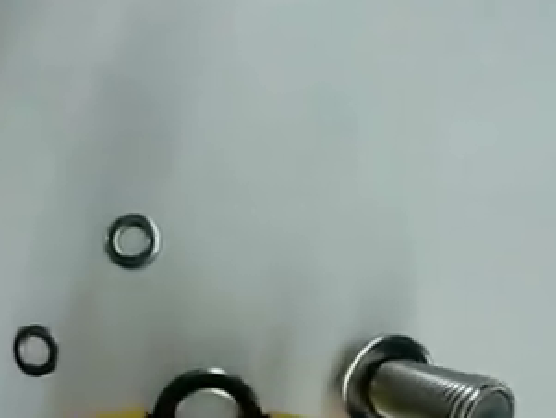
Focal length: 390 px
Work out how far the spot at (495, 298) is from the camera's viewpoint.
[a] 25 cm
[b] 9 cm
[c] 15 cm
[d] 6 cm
c
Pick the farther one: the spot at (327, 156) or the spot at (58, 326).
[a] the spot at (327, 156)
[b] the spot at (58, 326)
a
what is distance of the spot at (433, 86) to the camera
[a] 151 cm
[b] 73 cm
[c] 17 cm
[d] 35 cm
c
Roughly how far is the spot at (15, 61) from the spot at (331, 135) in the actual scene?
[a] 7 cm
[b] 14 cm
b
